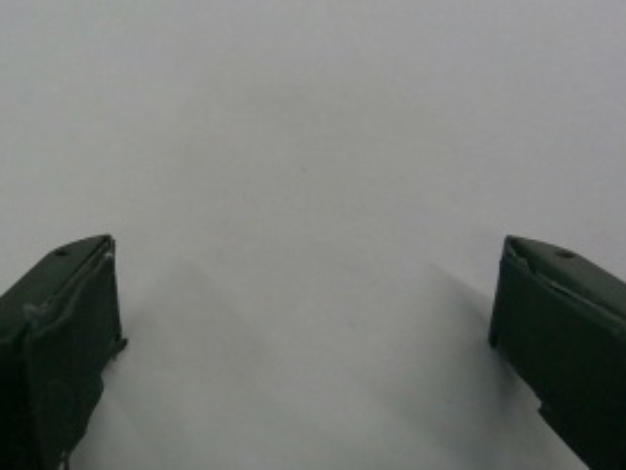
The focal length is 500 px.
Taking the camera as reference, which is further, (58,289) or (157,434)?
(157,434)

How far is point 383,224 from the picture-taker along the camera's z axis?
120 millimetres

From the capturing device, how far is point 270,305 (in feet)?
0.352

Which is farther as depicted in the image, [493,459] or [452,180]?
[452,180]

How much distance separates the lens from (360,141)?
131 mm

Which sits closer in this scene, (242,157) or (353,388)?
(353,388)

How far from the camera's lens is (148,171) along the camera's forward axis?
0.121m

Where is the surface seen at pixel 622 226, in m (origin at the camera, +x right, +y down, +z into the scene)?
(0.073, -0.002, 0.126)

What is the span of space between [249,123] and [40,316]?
8.3 centimetres

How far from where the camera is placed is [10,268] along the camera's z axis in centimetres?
10.5

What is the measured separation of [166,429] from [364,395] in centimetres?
3.9

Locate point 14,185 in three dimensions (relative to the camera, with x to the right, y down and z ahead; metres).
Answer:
(-0.073, -0.012, 0.115)

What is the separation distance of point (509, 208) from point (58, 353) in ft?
0.343

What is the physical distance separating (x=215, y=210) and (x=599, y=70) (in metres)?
0.119

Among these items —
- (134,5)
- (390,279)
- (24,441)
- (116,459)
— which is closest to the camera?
(24,441)

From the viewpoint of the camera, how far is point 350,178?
12.5cm

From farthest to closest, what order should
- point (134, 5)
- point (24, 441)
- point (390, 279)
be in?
point (134, 5) → point (390, 279) → point (24, 441)

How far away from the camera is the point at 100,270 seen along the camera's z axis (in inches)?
3.00

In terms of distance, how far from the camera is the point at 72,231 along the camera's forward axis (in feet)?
0.364

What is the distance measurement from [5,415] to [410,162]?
0.103 m

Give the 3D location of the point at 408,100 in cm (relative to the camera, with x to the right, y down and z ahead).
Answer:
(2.6, -3.7, 14.0)

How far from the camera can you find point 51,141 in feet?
0.402

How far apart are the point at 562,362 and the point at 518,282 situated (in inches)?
0.55
